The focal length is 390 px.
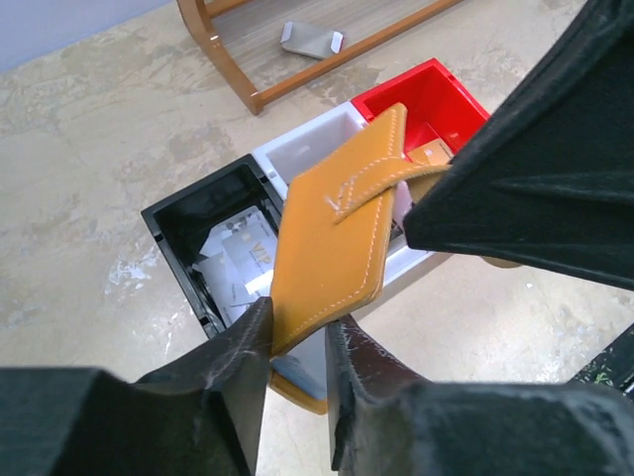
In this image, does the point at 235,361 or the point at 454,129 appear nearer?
the point at 235,361

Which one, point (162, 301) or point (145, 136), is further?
point (145, 136)

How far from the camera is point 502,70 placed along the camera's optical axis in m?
0.539

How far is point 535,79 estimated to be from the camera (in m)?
0.090

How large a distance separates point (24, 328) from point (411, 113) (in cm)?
50.1

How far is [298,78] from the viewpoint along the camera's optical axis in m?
0.489

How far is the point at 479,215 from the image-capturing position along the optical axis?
113 millimetres

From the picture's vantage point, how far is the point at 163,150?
0.473 meters

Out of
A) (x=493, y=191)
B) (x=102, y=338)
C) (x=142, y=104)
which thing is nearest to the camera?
(x=493, y=191)

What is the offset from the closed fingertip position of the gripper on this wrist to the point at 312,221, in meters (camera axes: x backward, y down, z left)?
(-0.005, -0.033, -0.004)

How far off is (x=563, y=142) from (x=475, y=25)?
589 mm

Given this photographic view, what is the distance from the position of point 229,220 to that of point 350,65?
0.279 meters

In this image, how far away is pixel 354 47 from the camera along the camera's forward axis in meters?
0.512

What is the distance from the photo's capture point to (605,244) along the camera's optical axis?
0.100 m

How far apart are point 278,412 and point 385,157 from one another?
1.039 feet

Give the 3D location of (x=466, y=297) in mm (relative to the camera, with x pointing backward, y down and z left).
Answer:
(-425, 61, -159)

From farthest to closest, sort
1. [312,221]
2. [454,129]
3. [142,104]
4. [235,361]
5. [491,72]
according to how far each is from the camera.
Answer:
[491,72] > [142,104] > [454,129] > [312,221] > [235,361]

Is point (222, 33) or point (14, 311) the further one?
point (222, 33)

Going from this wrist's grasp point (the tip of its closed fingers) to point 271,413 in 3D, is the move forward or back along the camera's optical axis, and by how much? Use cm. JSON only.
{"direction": "forward", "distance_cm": 22.8}

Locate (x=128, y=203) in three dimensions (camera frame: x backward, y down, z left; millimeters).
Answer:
(-447, -44, 226)

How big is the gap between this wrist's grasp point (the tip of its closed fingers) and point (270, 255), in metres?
0.273

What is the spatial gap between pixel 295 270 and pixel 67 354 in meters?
0.361

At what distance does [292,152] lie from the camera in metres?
0.408

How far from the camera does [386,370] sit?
8.0 centimetres

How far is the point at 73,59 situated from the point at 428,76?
470mm

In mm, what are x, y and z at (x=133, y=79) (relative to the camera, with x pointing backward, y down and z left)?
(-509, -215, 252)

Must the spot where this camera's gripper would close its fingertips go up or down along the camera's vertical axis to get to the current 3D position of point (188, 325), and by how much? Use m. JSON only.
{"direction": "down", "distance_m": 0.063}
